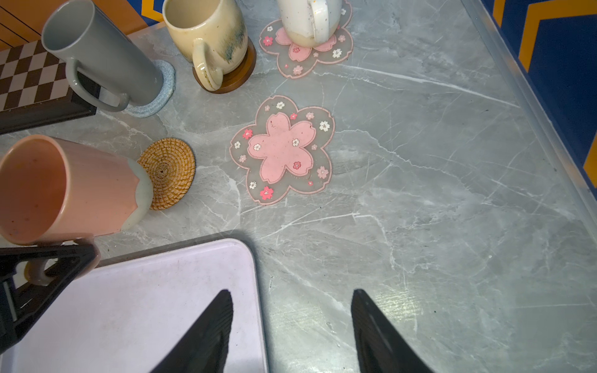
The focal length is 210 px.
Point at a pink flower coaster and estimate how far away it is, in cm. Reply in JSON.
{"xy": [276, 146], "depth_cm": 30.0}
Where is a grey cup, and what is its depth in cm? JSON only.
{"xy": [85, 43], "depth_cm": 25.7}
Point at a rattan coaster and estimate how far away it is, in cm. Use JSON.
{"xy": [166, 159], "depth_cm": 32.7}
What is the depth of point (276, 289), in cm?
25.7
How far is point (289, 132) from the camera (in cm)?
30.2
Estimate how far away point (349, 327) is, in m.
0.233
